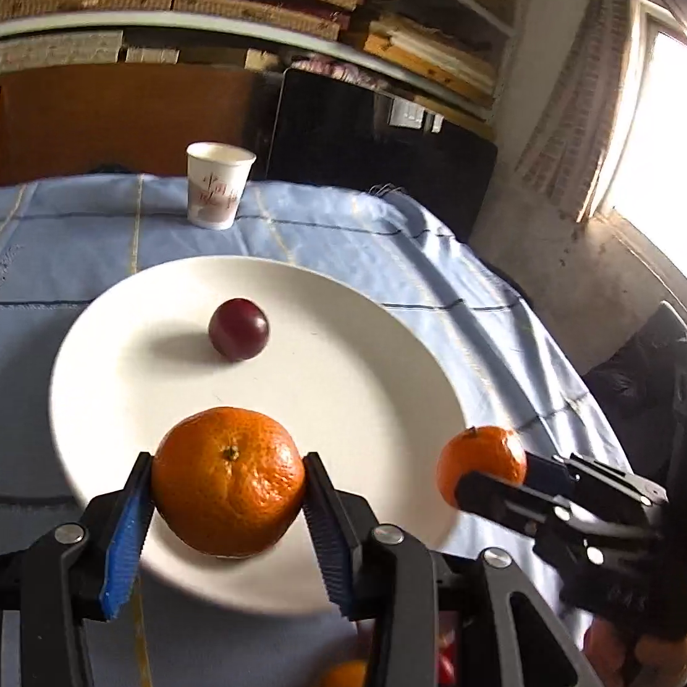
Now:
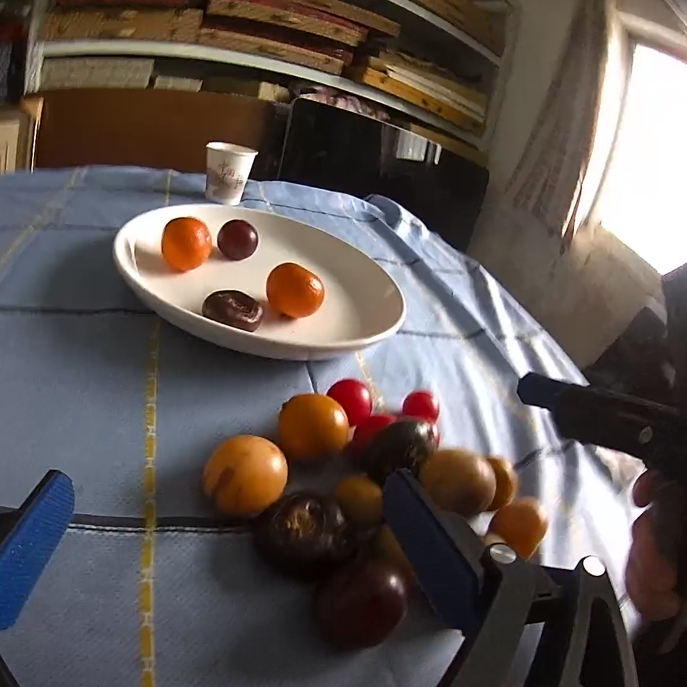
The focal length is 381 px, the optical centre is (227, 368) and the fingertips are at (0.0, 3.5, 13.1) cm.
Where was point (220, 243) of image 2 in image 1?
[215, 340]
